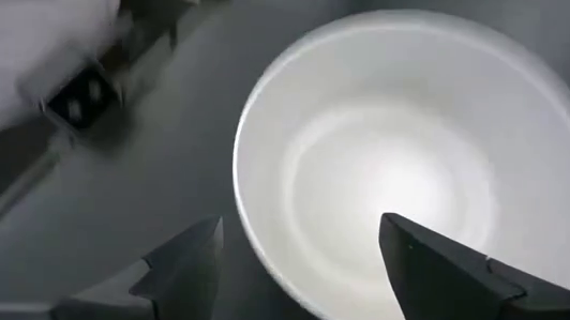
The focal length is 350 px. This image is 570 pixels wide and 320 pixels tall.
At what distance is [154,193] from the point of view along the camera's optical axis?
22.3 cm

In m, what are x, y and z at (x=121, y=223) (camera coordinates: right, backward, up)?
(-0.105, -0.216, -0.040)

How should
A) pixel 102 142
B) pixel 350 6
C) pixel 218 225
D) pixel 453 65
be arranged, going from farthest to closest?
pixel 350 6 > pixel 102 142 > pixel 453 65 > pixel 218 225

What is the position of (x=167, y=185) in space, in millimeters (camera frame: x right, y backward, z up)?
(-77, -225, -17)

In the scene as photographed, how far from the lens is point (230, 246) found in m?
0.208

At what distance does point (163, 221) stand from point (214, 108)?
8.6cm

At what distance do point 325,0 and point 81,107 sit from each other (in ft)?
0.653

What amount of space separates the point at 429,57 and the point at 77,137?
0.225 meters

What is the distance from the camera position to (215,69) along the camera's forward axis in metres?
0.260

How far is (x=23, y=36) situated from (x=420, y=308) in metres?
0.533

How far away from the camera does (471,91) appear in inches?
7.74

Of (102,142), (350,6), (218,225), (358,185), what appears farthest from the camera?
(350,6)

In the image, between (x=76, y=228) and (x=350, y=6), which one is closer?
(x=76, y=228)

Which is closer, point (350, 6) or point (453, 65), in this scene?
point (453, 65)

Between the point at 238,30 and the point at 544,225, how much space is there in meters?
0.233

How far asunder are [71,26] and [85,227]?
0.371m

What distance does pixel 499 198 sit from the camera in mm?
200

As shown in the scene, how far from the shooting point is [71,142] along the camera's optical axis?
24.0cm

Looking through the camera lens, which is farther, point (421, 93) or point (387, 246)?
point (421, 93)

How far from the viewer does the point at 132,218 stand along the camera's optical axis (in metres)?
0.217

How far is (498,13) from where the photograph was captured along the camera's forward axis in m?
0.269

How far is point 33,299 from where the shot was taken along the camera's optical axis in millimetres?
199

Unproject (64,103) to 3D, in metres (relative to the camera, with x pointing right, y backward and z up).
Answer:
(-0.138, -0.211, 0.036)
